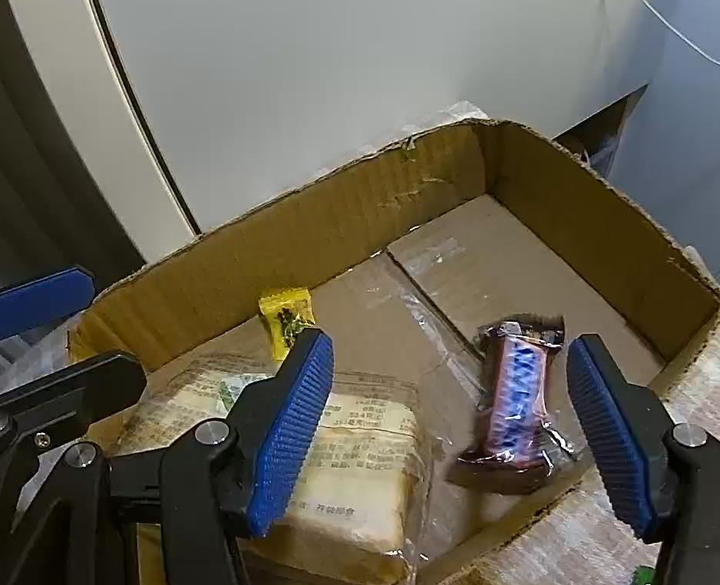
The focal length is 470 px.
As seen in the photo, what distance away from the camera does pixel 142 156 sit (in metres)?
0.247

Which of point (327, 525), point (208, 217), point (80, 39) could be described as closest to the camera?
point (327, 525)

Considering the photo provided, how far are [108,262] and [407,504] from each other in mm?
401

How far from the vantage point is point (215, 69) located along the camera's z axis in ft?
0.788

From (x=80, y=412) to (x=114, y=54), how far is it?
0.182m

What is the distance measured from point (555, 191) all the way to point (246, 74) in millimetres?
191

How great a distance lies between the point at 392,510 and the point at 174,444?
0.256 ft

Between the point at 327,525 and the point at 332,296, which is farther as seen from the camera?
the point at 332,296

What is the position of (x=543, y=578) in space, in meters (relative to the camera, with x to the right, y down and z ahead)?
(0.072, 0.129, 0.168)

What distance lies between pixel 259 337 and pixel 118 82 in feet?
0.509

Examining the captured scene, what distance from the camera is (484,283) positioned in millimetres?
250

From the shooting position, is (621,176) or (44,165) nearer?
(44,165)

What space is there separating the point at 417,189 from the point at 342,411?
0.140 metres

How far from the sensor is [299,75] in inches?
10.81

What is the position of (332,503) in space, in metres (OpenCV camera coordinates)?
(-0.010, 0.065, 0.135)

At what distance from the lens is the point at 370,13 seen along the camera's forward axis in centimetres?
26.6

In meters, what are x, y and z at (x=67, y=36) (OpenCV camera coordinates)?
(-0.150, -0.112, 0.172)

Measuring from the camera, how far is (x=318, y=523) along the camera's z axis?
0.131 m

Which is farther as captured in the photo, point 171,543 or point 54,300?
point 54,300

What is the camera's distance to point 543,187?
0.792ft

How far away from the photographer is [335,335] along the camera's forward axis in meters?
0.249

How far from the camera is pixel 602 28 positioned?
401mm

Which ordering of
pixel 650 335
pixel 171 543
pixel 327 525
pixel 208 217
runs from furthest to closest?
1. pixel 208 217
2. pixel 650 335
3. pixel 327 525
4. pixel 171 543
